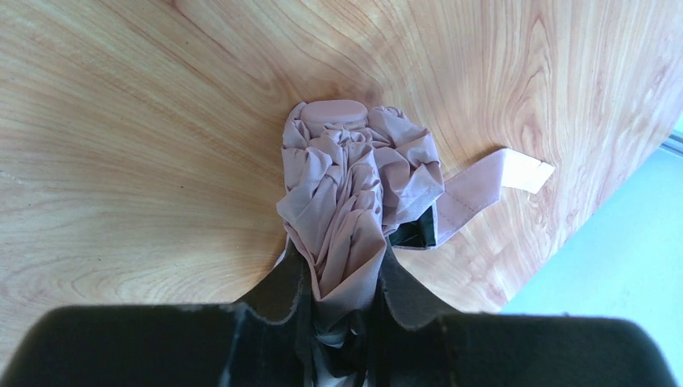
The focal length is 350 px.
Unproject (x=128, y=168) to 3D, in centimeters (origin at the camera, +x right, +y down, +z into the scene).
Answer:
(-6.4, -0.8, 10.1)

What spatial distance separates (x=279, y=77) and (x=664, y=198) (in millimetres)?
859

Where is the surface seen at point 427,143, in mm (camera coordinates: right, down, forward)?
(29, -19, 125)

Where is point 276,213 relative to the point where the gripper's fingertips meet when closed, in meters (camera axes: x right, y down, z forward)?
(-0.029, -0.010, 0.000)

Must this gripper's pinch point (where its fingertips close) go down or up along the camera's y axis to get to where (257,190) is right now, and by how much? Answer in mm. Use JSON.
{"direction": "up", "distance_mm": 20}

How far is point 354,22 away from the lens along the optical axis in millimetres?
117

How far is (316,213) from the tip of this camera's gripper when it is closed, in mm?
48

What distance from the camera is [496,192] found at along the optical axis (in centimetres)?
25.6

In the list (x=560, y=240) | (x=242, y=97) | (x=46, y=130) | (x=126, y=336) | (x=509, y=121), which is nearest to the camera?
(x=126, y=336)

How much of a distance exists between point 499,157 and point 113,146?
0.745ft

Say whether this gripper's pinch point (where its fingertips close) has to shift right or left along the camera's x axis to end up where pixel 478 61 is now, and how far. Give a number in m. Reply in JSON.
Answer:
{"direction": "right", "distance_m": 0.066}

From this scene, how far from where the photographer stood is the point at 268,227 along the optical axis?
0.496 ft

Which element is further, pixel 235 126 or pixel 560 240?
pixel 560 240

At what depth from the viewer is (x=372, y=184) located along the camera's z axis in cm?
10.9

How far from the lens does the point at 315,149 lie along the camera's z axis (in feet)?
0.356

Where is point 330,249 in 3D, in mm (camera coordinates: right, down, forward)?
(-5, 15, 101)

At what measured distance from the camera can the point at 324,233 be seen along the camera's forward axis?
0.104 metres

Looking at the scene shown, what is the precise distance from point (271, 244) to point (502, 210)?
0.826 feet

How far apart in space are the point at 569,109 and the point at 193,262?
0.967 ft

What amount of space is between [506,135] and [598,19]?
8.9 centimetres

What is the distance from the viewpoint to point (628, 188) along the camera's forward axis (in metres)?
0.711

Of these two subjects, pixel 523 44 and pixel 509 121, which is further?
pixel 509 121

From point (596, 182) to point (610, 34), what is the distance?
34.8 cm

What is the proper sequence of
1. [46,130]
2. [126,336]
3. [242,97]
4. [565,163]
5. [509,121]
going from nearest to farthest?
1. [126,336]
2. [46,130]
3. [242,97]
4. [509,121]
5. [565,163]

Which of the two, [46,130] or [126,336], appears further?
[46,130]

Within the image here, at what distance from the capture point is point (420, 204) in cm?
12.3

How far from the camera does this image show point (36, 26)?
7.3 cm
